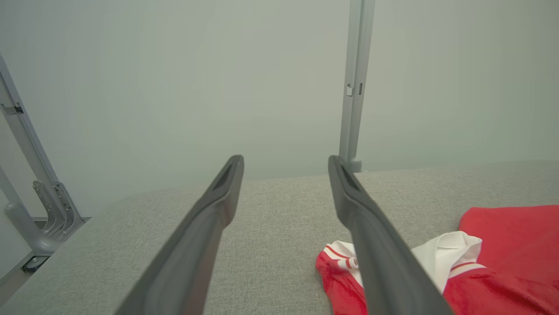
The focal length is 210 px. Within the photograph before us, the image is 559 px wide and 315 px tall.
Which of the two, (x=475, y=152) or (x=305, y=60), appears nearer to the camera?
(x=305, y=60)

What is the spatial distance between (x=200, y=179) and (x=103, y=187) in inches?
13.27

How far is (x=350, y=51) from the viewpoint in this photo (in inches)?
23.49

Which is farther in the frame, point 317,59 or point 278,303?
point 317,59

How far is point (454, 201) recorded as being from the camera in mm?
328

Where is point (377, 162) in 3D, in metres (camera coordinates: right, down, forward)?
(0.351, 0.043, 0.760)

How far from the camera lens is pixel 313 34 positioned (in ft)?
1.871

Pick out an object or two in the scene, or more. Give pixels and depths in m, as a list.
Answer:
- garment (502, 253): 0.205 m

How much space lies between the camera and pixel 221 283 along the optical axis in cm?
22.6

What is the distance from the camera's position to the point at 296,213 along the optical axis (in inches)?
12.55

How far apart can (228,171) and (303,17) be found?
58.8cm

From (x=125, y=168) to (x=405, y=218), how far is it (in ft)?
2.588

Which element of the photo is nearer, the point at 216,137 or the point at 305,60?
the point at 305,60

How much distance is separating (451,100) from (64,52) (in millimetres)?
1151

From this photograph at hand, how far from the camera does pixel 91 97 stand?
1.954 feet

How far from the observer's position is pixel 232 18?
54.3cm

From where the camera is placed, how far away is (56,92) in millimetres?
583

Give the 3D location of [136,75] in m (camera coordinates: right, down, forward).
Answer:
(-0.395, -0.209, 0.582)
